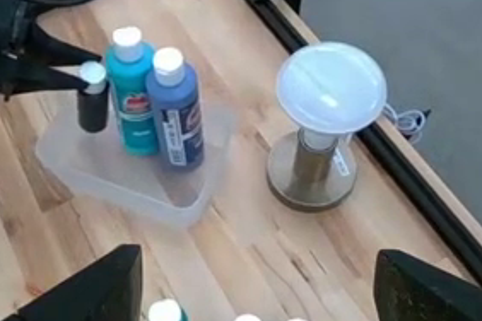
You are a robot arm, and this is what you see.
### What's the grasp width for the blue bottle at column 171, row 79? Answer in cm. Leave out the unit.
4

